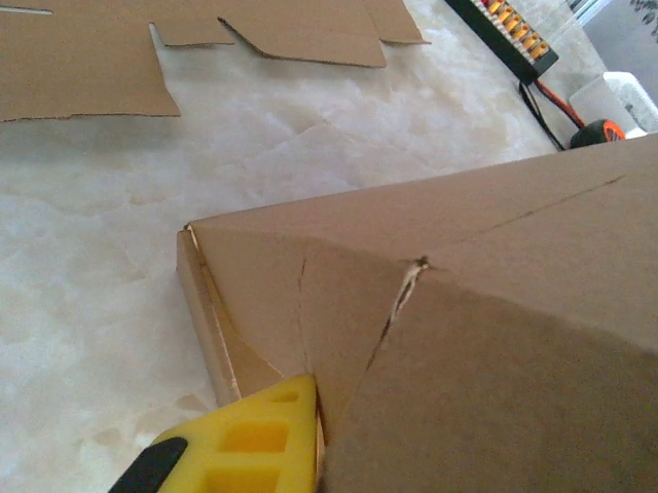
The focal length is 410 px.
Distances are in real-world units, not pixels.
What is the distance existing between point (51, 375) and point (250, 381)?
9.3cm

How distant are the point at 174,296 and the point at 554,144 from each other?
40.7 centimetres

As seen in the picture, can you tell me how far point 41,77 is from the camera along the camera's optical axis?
230 millimetres

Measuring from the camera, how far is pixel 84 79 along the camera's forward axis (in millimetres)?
241

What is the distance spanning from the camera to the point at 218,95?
27.6cm

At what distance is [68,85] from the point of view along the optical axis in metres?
0.23

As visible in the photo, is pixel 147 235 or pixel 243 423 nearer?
pixel 243 423

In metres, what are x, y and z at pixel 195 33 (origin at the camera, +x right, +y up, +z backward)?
(-0.089, 0.153, -0.284)

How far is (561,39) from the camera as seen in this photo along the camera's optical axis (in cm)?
53.3

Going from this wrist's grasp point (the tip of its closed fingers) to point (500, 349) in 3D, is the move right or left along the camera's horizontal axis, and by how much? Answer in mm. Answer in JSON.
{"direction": "right", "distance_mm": 20}

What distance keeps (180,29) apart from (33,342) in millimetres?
223

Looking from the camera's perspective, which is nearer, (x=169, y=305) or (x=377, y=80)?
(x=169, y=305)

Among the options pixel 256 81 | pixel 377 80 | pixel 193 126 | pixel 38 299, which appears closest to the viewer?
pixel 38 299

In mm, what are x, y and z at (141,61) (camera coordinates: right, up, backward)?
(-118, 123, -261)

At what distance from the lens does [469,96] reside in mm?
394

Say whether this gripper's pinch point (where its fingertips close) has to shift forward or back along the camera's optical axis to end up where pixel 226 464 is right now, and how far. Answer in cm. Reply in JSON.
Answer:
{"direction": "back", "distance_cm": 3.5}

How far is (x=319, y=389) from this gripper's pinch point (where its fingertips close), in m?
0.007

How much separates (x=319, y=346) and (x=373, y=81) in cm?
31.1

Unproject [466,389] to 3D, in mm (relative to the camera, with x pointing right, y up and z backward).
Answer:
(18, -18, -51)

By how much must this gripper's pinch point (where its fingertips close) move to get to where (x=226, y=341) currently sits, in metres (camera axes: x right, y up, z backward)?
(-0.039, -0.003, -0.069)

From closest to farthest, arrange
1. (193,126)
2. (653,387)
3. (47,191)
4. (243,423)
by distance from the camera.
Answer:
1. (653,387)
2. (243,423)
3. (47,191)
4. (193,126)

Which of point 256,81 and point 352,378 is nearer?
point 352,378

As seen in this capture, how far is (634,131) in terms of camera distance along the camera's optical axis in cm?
42.1

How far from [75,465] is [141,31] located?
26.0cm

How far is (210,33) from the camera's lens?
288 mm

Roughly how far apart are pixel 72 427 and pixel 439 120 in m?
0.34

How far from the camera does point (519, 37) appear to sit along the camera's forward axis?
443 millimetres
